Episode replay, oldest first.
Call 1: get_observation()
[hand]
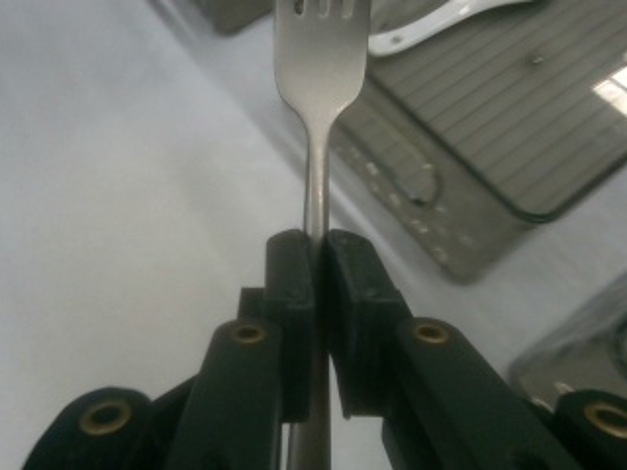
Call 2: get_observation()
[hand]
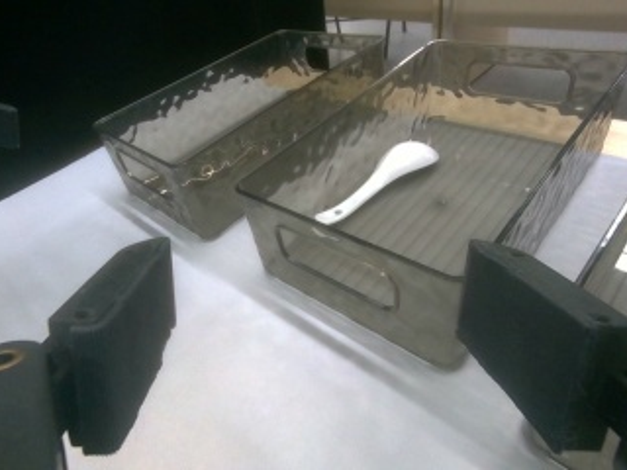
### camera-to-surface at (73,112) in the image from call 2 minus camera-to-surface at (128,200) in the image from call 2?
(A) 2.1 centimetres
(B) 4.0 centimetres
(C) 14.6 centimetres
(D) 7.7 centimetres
(C)

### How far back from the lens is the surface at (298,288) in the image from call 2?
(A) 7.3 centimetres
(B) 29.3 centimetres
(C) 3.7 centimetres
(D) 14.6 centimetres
(B)

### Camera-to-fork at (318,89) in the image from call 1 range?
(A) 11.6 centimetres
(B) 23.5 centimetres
(A)

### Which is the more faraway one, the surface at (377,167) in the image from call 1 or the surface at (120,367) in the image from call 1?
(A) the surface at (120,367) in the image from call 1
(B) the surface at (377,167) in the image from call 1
(B)

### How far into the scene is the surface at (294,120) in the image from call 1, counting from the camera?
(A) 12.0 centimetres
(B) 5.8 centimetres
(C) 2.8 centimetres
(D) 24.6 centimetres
(D)

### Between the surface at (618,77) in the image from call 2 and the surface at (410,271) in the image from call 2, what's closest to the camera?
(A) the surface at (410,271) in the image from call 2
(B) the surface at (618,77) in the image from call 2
(A)

